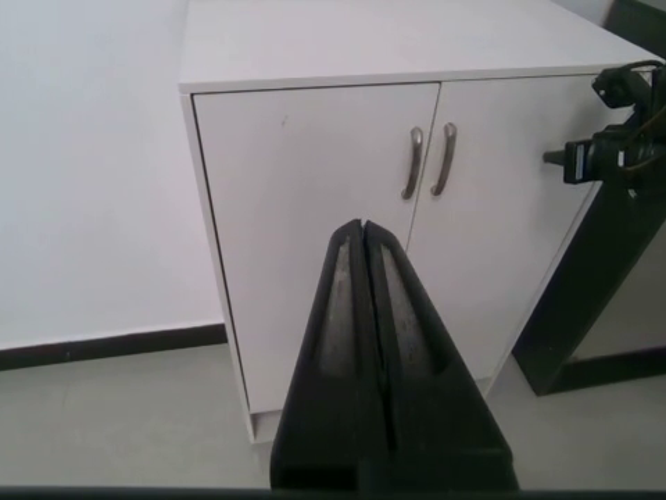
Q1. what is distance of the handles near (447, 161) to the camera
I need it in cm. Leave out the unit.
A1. 54

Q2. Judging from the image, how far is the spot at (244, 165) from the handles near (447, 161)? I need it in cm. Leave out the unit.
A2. 24

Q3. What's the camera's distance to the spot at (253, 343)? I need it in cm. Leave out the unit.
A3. 71

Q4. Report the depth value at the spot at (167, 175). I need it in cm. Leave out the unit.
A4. 83

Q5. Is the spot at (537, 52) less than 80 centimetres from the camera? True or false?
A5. true

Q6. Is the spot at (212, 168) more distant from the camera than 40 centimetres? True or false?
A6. true

